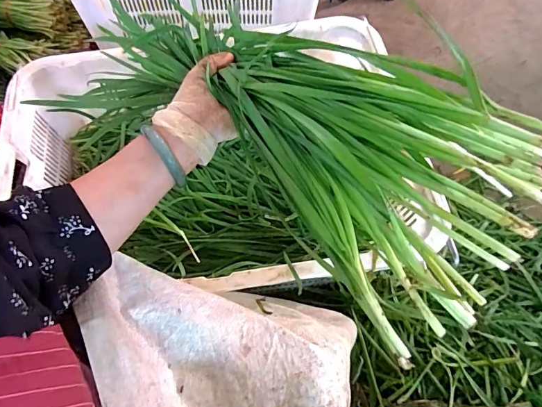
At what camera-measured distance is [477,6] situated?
52.90 inches

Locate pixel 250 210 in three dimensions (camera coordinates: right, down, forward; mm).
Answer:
(-39, 12, 675)

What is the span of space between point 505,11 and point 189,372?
1491 mm

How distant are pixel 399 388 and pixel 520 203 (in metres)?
0.624

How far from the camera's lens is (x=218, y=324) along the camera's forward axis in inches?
15.76

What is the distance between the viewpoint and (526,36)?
4.193 ft

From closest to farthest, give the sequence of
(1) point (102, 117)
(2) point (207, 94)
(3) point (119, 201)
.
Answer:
(3) point (119, 201), (2) point (207, 94), (1) point (102, 117)

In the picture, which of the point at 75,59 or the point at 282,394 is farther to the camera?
the point at 75,59

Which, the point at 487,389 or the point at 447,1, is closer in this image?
the point at 487,389

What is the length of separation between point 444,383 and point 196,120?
0.579 m

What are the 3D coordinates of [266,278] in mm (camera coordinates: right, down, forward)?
(-9, 103, 536)

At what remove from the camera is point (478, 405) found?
24.52 inches

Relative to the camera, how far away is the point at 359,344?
0.682m

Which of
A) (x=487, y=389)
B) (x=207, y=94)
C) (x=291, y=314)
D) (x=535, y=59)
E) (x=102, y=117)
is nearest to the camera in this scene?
(x=207, y=94)

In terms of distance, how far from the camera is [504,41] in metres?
1.274

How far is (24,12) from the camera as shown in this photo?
1012mm

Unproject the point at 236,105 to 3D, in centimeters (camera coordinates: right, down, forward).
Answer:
(-3.6, -9.4, 36.8)

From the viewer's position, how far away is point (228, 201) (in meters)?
0.669

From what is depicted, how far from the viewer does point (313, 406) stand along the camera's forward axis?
396mm

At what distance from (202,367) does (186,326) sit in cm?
4.4

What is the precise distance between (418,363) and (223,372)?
1.311 feet

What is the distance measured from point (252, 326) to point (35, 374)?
0.236 meters

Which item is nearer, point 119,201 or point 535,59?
point 119,201
